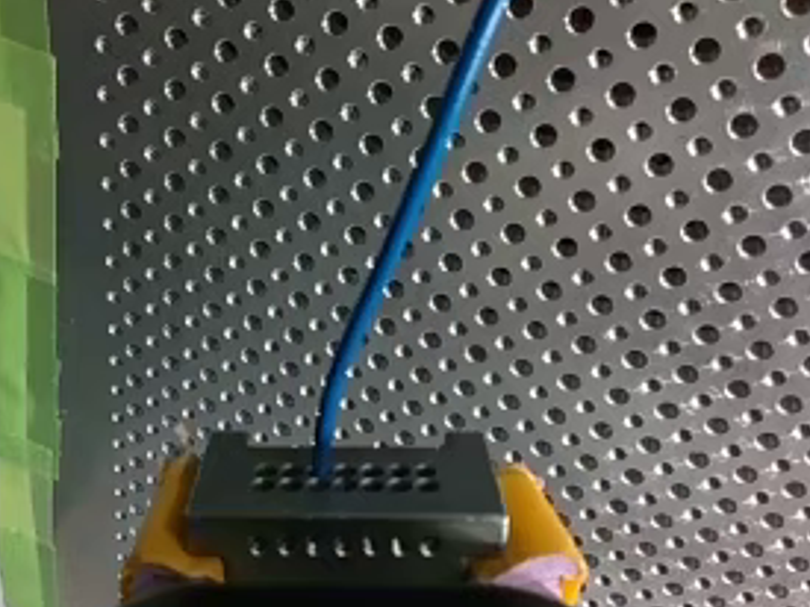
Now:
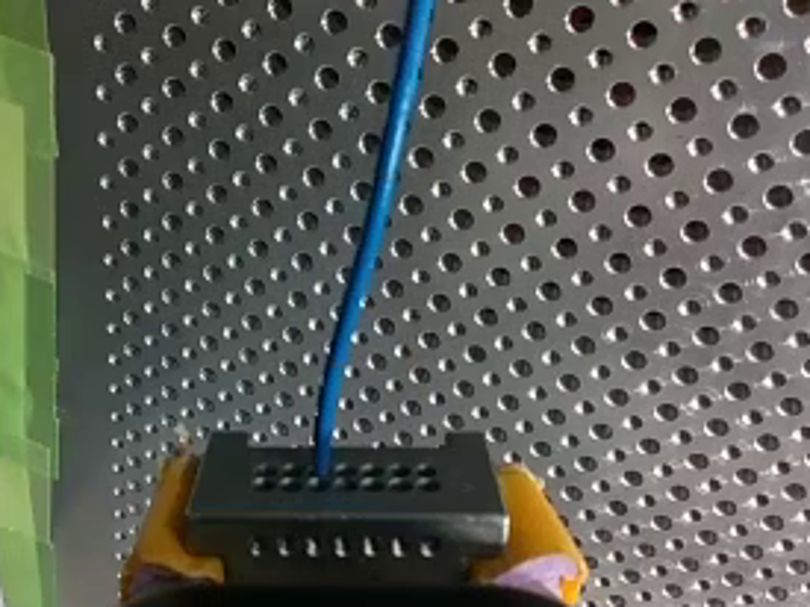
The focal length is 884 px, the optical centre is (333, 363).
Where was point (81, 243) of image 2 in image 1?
[82, 244]
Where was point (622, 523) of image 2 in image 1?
[623, 521]
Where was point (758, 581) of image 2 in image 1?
[758, 579]
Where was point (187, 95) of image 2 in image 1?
[188, 97]
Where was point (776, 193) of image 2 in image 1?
[775, 192]
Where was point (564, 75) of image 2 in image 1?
[564, 75]
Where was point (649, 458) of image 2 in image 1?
[649, 456]
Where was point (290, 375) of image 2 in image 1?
[291, 375]
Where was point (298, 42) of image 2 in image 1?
[299, 44]
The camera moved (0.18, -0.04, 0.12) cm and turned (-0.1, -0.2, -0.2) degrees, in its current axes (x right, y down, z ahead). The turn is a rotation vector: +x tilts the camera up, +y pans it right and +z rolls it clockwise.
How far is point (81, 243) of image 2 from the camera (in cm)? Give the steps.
Same point in image 1: (82, 244)
Lens distortion: small
Without the rotation = (82, 244) rotated by (0.1, 0.2, 0.2) degrees = (86, 242)
Shift in x = 86 − 81 = 5 px, too small to triangulate
Depth ≈ 40.8 cm
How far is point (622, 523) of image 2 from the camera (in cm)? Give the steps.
Same point in image 1: (623, 521)
Lens distortion: small
Without the rotation = (623, 521) rotated by (0.1, 0.2, 0.2) degrees = (626, 521)
Shift in x = 626 − 622 = 4 px, too small to triangulate
Depth ≈ 40.8 cm
